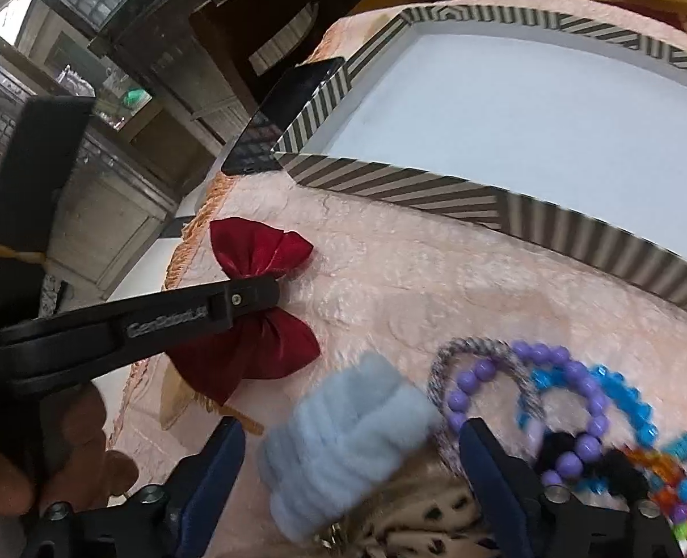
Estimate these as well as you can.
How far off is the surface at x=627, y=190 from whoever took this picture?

138 mm

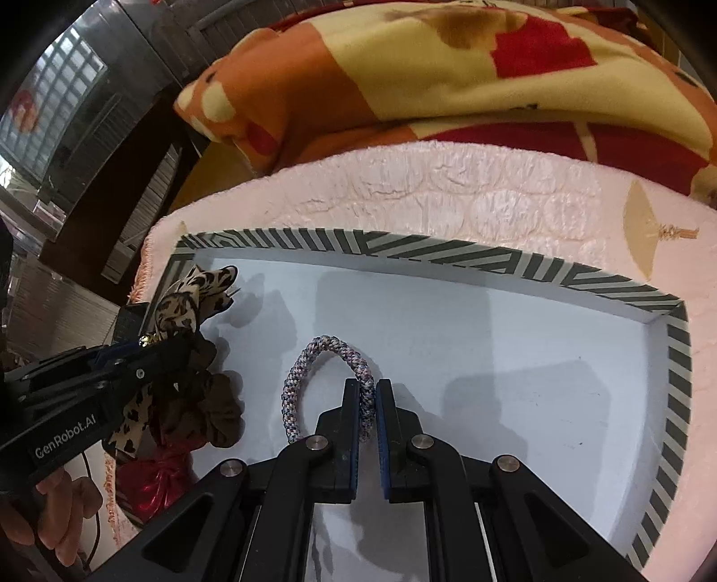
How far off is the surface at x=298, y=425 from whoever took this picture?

135 mm

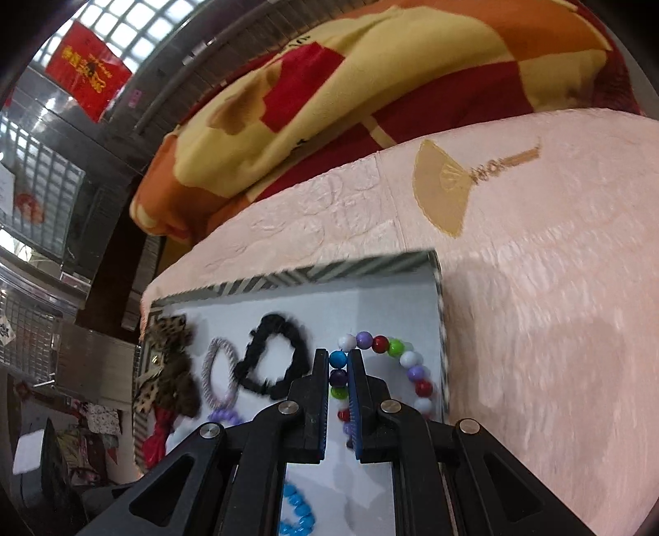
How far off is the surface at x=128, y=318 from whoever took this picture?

391 mm

